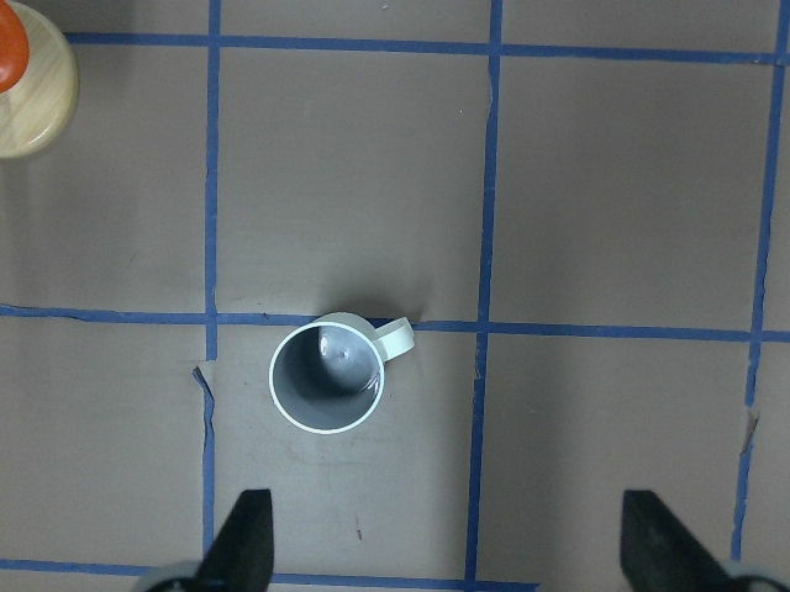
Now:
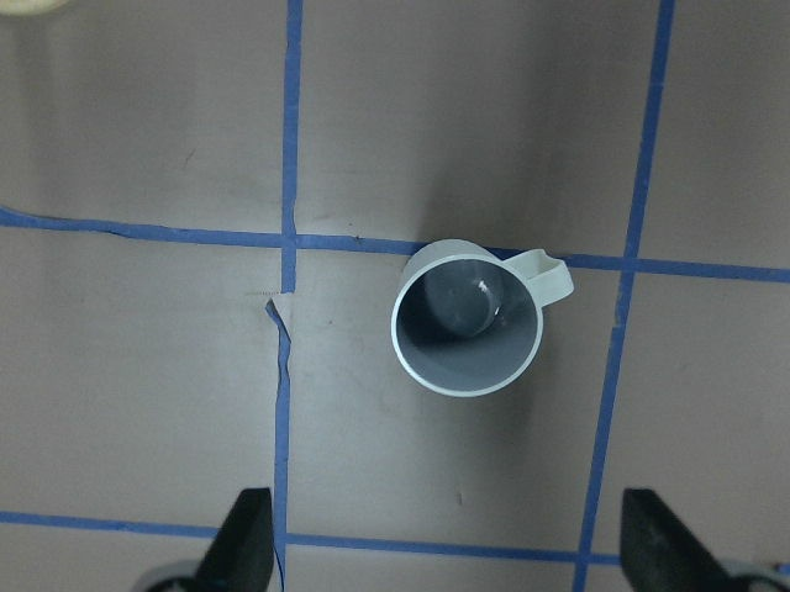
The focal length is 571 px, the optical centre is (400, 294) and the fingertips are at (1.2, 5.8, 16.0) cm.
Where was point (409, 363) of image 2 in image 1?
[287, 408]
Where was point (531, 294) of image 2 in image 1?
[376, 350]
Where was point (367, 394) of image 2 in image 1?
[278, 443]
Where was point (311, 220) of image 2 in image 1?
[228, 301]
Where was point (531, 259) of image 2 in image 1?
[394, 325]
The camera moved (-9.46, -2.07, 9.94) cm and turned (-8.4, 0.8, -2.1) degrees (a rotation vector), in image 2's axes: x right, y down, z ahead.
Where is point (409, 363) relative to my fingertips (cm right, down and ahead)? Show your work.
In image 1: (287, 408)
Lens distortion: small
With the camera's turn undone = (287, 408) rotated by (8.4, -0.8, 2.1) degrees = (278, 319)
Shift in x = 278 - 409 = -131 px
Pixels from centre = 278 - 400 = -122 px
Depth = (focal length * move right - pixels from centre * move ahead) / shift = (571 * (-9.46) - (-122) * 9.94) / (-131) = (-5401.66 - (-1212.68)) / (-131) = -4188.98 / (-131) = 32.0 cm
Right of the camera = (x - centre x) * depth / focal length = (409 - 400) * 32.0 / 571 = 0.5 cm
Down from the camera = (y - centre y) * depth / focal length = (363 - 294) * 32.0 / 571 = 3.9 cm
From the fingertips = (right, down, depth) - fingertips = (0.5, 3.9, 32.0) - (1.2, 5.8, 16.0) = (-0.7, -1.9, 16.0) cm
Between the fingers? no
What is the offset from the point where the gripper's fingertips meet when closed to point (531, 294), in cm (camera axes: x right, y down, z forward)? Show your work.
In image 1: (376, 350)
Lens distortion: small
With the camera's turn undone = (376, 350) rotated by (8.4, -0.8, 2.1) degrees = (368, 265)
Shift in x = 368 - 531 = -163 px
Pixels from centre = 368 - 400 = -32 px
Depth = (focal length * move right - pixels from centre * move ahead) / shift = (571 * (-9.46) - (-32) * 9.94) / (-163) = (-5401.66 - (-318.08)) / (-163) = -5083.58 / (-163) = 31.2 cm
Right of the camera = (x - centre x) * depth / focal length = (531 - 400) * 31.2 / 571 = 7.2 cm
Down from the camera = (y - centre y) * depth / focal length = (294 - 294) * 31.2 / 571 = 0.0 cm
From the fingertips = (right, down, depth) - fingertips = (7.2, 0.0, 31.2) - (1.2, 5.8, 16.0) = (6.0, -5.8, 15.2) cm
Between the fingers? no
